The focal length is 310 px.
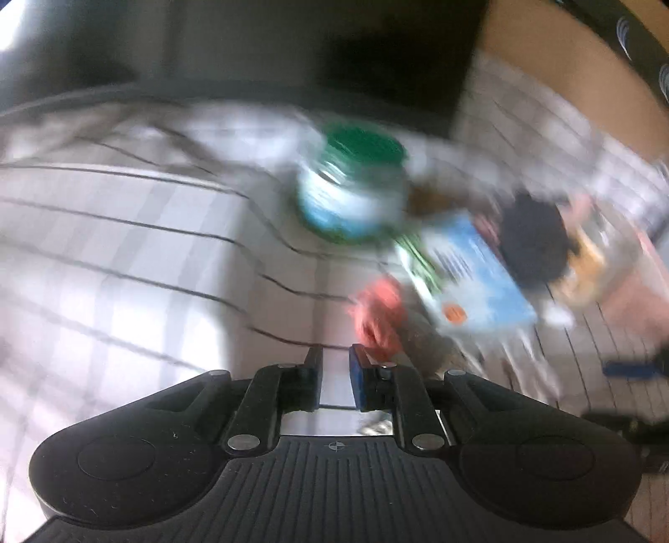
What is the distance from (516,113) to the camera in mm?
314

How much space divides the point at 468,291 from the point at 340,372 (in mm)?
105

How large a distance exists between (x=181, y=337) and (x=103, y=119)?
300 millimetres

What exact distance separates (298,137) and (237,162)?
6.7 cm

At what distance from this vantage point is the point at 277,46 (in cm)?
19.6

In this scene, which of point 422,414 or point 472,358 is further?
point 472,358

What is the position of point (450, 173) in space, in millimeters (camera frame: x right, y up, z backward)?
(127, 114, -316)

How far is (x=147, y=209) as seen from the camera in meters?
0.177

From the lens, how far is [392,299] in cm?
18.3

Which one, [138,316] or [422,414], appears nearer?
[422,414]

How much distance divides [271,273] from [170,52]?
0.715ft

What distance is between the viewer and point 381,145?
8.32 inches

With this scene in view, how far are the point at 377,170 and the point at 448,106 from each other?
0.097 metres

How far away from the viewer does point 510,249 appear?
252mm

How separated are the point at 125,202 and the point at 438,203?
0.265 meters

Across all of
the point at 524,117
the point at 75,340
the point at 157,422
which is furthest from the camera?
the point at 524,117

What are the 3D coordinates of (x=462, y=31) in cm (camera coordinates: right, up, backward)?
(10.0, 19.3, -17.4)

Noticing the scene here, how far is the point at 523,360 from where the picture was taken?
206 millimetres

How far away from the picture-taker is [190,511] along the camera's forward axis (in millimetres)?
39

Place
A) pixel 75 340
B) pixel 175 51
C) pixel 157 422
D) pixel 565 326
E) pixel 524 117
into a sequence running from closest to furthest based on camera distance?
pixel 157 422 < pixel 75 340 < pixel 175 51 < pixel 565 326 < pixel 524 117

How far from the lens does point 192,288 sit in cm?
15.7

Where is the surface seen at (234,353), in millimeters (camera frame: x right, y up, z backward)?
(-52, -40, -153)
